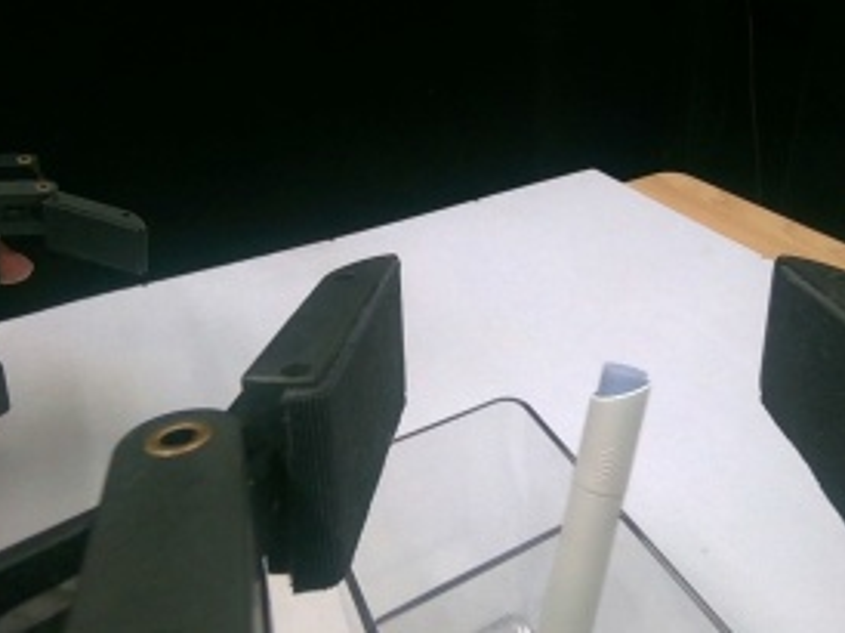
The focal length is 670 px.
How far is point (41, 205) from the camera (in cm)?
26.6
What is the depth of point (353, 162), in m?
0.865
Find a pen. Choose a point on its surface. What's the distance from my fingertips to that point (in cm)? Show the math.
Where the fingertips would meet: at (567, 301), depth ~ 11.2 cm
Pen: at (596, 489), depth ~ 15.4 cm
Ahead = object depth - fingertip depth = 15.4 - 11.2 = 4.2 cm
Right of the fingertips ~ 1.0 cm
Down from the fingertips ~ 4.6 cm
Straight-line distance = sqrt(ahead**2 + right**2 + down**2) = sqrt(4.2**2 + 1.0**2 + 4.6**2) = 6.3 cm
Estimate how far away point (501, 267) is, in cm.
46.7
